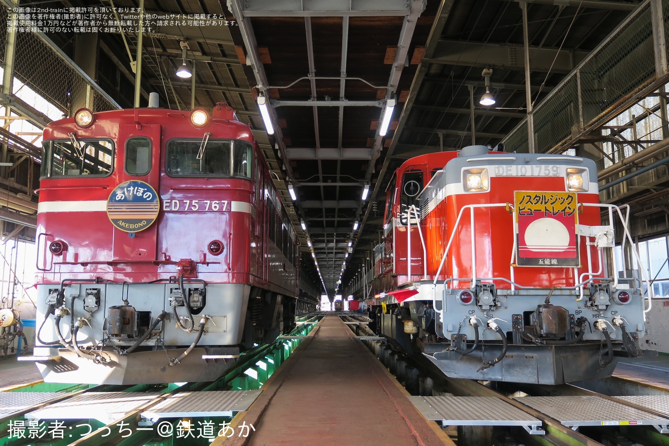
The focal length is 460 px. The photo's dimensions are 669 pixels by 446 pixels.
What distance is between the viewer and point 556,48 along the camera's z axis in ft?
39.1

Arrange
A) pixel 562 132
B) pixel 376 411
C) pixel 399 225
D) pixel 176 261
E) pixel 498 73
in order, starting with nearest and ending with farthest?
pixel 376 411 < pixel 176 261 < pixel 399 225 < pixel 562 132 < pixel 498 73

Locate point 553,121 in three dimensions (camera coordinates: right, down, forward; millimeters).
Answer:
(4916, -2267, 10398)

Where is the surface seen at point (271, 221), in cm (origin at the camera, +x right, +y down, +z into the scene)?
(-122, -2, 906)

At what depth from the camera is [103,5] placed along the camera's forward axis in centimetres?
1155

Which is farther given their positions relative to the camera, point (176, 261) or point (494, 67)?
point (494, 67)

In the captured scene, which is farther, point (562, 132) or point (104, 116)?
point (562, 132)

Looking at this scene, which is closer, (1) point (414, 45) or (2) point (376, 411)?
(2) point (376, 411)

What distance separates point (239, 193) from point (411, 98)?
7356mm

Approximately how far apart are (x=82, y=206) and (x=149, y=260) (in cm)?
115

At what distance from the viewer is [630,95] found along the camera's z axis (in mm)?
6656

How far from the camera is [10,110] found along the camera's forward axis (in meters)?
7.33

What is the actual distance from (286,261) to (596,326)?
8.28 m

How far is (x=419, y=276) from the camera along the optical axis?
7270 mm

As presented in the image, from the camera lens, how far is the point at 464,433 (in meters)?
5.21

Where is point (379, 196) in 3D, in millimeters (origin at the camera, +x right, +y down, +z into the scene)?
(2065, -1201, 21344)

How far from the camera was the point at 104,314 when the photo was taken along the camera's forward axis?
5.45 metres

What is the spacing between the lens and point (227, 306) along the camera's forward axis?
5586 millimetres

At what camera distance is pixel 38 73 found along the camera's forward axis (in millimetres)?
7859

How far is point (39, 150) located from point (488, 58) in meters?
10.2

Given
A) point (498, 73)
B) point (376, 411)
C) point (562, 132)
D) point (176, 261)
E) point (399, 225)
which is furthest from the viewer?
point (498, 73)

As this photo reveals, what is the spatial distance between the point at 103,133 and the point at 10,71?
1.58 metres

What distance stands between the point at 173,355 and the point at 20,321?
374 inches
